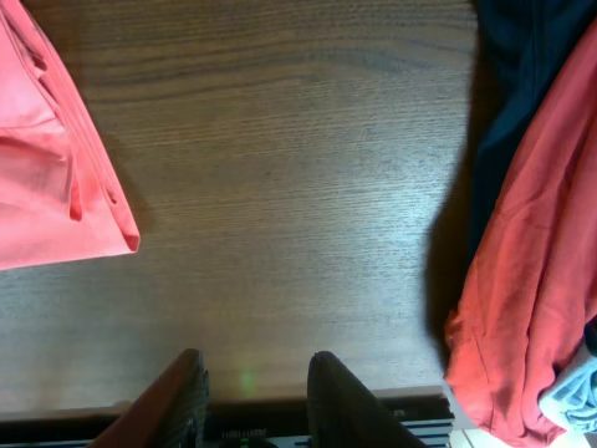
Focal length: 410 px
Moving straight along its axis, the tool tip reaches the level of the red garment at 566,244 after 132 millimeters.
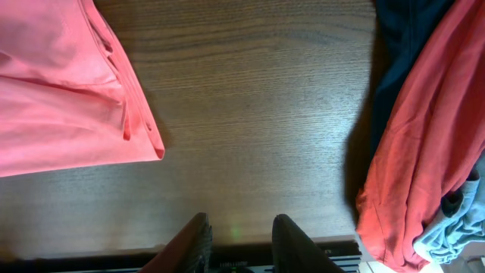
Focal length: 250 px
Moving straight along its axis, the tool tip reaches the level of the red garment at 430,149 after 132 millimeters.
